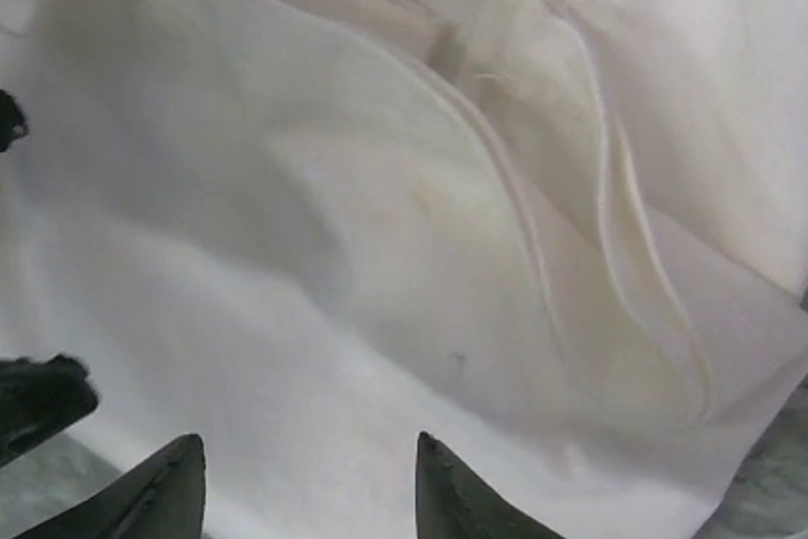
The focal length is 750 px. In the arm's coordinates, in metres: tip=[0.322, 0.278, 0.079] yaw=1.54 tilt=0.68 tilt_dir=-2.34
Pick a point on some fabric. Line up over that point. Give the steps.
Fabric: at (328, 296)
Where the gripper would land: (406, 370)
Error right in the image ≈ -0.022 m
Error up in the image ≈ 0.014 m
Image right, in the arm's axes = (cos(yaw), sin(yaw)) = (cos(1.54), sin(1.54)) = (0.031, 1.000)
Image up, in the arm's axes = (-sin(yaw), cos(yaw)) = (-1.000, 0.031)
Move = error right · image right + error up · image up = -0.022 · (0.031, 1.000) + 0.014 · (-1.000, 0.031) = (-0.015, -0.022) m
Target = tip + move = (0.322, 0.278) + (-0.015, -0.022) = (0.307, 0.256) m
Length of the move = √((-0.015)² + (-0.022)²) = 0.027 m
Already lined up (within 0.02 m)? 0.027 ≥ 0.02, so no
